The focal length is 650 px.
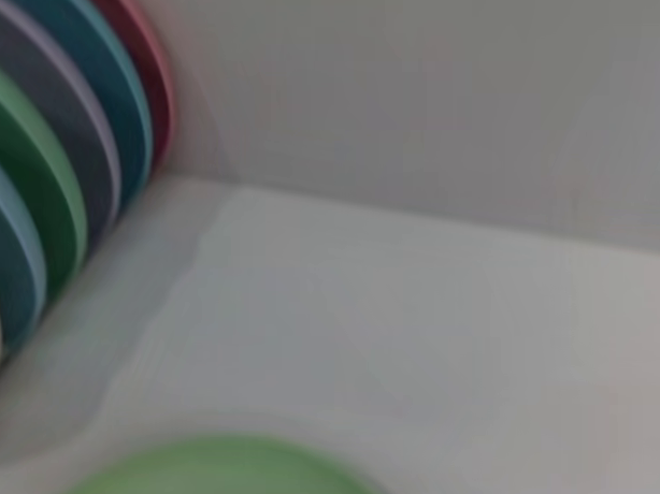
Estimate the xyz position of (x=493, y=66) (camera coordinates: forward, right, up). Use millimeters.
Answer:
(346, 87, 96)

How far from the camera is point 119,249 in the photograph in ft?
1.371

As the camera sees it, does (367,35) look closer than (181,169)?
Yes

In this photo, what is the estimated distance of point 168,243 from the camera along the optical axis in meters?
0.419

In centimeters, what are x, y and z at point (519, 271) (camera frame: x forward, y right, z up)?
(37.9, 11.1, -1.4)

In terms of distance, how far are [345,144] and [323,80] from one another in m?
0.045

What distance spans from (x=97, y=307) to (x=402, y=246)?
18.6cm

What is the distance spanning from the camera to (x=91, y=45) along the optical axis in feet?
1.129

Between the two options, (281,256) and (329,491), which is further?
(281,256)

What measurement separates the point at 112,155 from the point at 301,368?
152mm

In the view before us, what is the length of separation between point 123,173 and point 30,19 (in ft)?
0.299

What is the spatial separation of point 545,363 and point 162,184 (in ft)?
0.921

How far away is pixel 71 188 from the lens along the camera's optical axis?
0.316 metres

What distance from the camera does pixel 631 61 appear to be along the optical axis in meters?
0.325

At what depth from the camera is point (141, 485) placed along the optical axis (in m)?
0.310

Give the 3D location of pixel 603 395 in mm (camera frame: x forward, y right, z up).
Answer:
(323, 136, -74)

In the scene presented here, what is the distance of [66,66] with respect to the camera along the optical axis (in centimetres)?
32.8

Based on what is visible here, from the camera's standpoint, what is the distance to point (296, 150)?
41.9 centimetres

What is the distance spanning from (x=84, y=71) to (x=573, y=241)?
0.300m

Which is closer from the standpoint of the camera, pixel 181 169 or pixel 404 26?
pixel 404 26

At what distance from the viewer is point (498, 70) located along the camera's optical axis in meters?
0.347
